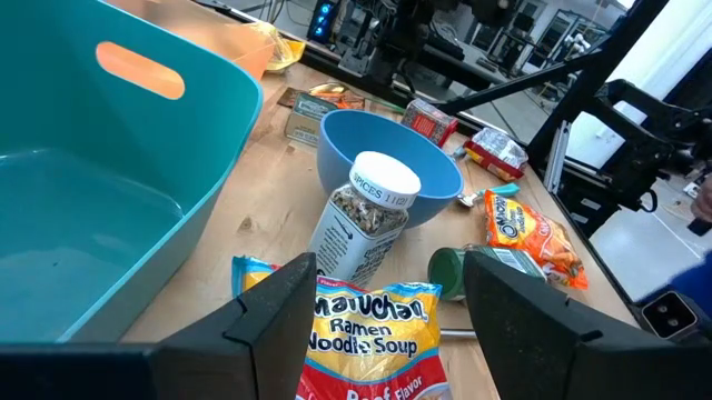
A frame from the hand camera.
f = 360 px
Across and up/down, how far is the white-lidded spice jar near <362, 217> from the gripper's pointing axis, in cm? 0.9 left; 2.7 down
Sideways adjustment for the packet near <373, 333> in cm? 0.3 left
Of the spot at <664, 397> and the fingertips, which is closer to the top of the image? the fingertips
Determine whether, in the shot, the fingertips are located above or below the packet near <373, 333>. above
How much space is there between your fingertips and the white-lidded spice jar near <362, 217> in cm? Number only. 11.1
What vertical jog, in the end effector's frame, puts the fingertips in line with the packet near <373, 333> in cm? 7.5 down
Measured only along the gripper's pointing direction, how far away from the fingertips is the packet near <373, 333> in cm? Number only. 5.9
